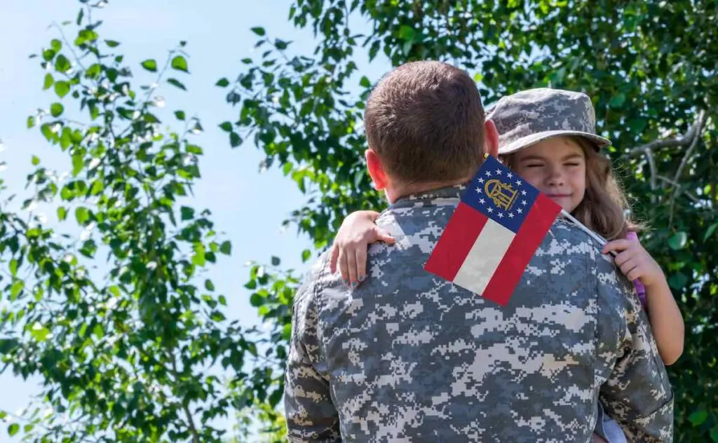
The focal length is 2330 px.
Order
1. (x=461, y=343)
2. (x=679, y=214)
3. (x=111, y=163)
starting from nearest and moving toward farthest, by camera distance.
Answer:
1. (x=461, y=343)
2. (x=679, y=214)
3. (x=111, y=163)

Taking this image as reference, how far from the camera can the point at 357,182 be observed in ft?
33.5

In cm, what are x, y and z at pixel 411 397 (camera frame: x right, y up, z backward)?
(8, -26, -342)

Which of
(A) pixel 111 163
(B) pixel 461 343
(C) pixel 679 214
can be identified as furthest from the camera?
(A) pixel 111 163

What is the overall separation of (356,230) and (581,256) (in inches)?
14.6

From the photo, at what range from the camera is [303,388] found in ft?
12.4

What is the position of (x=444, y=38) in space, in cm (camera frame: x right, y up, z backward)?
(40, 84, -1073)

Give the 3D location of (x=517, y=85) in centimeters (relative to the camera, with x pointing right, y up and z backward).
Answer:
(74, 64, -1092)

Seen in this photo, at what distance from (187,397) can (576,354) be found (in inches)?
302

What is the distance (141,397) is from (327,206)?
1291 millimetres

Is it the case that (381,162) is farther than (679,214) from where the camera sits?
No

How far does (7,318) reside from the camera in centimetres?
1111

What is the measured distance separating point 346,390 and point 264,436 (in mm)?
12026

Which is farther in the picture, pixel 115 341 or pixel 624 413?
pixel 115 341

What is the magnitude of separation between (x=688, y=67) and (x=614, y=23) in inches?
55.5

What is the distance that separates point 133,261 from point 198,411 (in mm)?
983

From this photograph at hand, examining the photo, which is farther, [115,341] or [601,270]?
[115,341]

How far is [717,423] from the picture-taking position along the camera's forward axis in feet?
29.3

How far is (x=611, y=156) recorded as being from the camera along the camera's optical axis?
9.58 meters

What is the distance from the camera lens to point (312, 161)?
11.0 m

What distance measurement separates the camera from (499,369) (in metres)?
3.40

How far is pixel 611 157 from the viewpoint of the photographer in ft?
31.4

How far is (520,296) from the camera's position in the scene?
3.45 m
